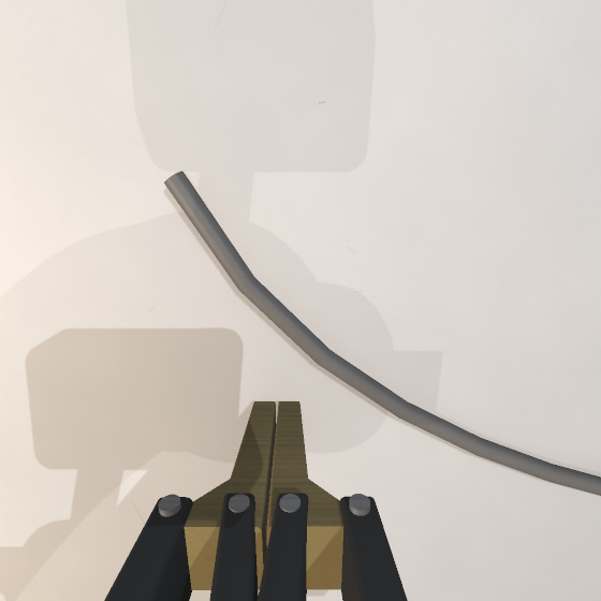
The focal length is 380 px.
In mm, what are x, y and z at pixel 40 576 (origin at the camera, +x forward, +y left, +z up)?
(156, 107, -114)

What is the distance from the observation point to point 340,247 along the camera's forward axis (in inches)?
4.45

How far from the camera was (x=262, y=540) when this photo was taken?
81 mm

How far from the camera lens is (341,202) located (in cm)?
10.9

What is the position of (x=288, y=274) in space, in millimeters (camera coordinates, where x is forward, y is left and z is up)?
(116, 4, 8)

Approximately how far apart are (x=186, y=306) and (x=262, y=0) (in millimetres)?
85

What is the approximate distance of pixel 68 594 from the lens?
0.522 feet

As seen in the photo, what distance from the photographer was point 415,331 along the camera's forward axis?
121 millimetres

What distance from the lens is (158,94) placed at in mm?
101

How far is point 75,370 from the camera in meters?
0.127

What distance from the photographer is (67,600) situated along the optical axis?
160 mm

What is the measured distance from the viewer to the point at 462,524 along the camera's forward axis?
0.473 feet

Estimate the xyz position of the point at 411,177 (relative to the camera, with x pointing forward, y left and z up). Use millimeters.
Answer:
(107, -31, 35)
